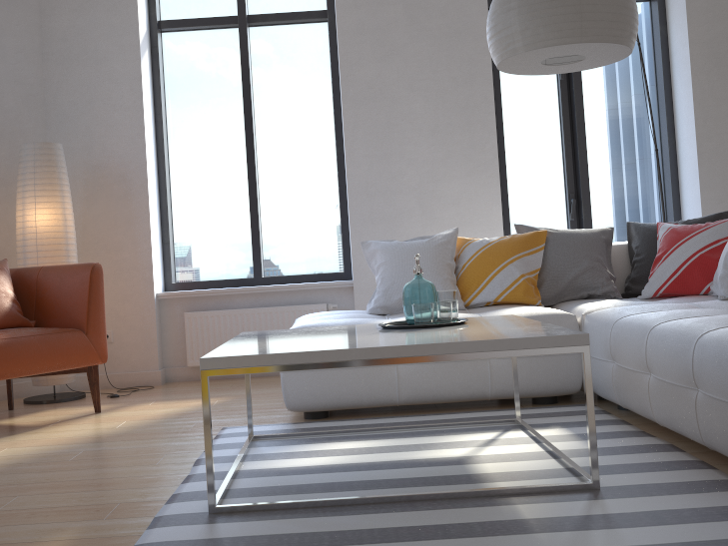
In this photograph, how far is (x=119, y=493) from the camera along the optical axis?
283 cm

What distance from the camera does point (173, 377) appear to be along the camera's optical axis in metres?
5.89

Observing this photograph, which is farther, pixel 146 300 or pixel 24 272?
pixel 146 300

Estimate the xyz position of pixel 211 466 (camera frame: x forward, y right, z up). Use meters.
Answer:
(2.47, -0.43, -0.54)

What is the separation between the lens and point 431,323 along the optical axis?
123 inches

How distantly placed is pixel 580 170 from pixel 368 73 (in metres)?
1.63

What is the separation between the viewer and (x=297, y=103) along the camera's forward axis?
6.23 meters

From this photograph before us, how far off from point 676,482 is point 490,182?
349cm

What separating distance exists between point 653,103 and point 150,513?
497cm

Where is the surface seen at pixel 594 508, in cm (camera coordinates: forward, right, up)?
(231, 59, -60)

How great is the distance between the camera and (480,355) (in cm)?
249

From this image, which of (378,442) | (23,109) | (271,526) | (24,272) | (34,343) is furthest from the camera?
(23,109)

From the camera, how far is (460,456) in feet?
9.91

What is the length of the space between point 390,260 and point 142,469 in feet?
6.35

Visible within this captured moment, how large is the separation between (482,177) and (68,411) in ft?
9.63

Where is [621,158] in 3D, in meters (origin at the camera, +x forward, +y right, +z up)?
(6.30, 1.82, 0.81)

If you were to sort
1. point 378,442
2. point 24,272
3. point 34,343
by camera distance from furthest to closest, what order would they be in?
point 24,272, point 34,343, point 378,442

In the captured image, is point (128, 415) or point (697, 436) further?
point (128, 415)

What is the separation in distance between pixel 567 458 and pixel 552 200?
3.70 metres

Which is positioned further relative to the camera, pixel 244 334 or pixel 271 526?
pixel 244 334

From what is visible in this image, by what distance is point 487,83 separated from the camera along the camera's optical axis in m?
5.80

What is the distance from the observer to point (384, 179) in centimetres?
579

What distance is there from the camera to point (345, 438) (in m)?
3.46
